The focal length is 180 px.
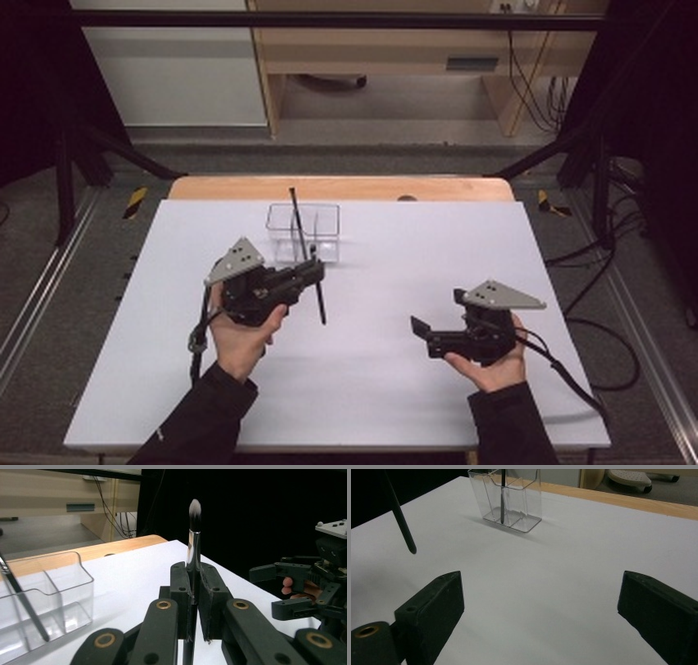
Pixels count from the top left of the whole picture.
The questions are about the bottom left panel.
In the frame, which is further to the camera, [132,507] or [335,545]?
[132,507]

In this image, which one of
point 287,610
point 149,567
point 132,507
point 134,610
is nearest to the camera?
point 287,610

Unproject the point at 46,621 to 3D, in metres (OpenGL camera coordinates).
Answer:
(-0.158, -0.067, -0.218)

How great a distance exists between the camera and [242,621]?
6.2 centimetres

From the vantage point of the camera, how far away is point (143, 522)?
61.91 inches

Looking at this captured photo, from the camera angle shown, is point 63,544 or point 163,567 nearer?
point 163,567

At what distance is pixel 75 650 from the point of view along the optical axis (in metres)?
0.24

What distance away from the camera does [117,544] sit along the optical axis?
1.850 ft

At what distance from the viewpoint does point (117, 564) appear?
43.7cm

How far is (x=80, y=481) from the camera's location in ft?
4.19

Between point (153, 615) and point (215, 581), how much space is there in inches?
1.49

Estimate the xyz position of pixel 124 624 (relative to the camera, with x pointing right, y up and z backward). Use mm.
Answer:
(-83, -97, -297)

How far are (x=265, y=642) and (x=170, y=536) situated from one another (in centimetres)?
169.5

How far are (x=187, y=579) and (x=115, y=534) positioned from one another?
1.82 m

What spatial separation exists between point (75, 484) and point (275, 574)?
1439 mm

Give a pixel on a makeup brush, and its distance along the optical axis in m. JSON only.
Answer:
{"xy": [194, 530], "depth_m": 0.091}

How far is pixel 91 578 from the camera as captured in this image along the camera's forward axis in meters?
0.24

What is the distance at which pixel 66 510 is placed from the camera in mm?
1308
